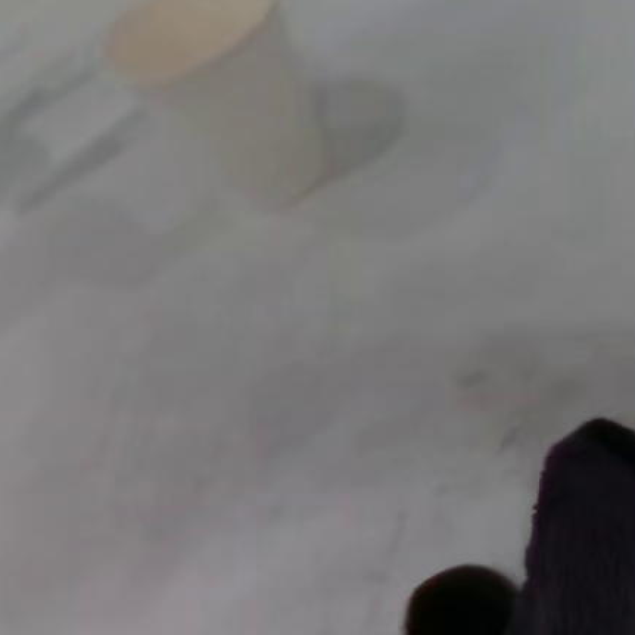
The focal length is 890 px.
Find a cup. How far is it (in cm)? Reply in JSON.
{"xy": [226, 80], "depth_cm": 32.2}
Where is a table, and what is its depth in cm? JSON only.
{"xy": [102, 427], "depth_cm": 34.1}
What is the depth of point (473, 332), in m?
0.31
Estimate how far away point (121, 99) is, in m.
0.48
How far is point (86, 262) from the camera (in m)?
0.41
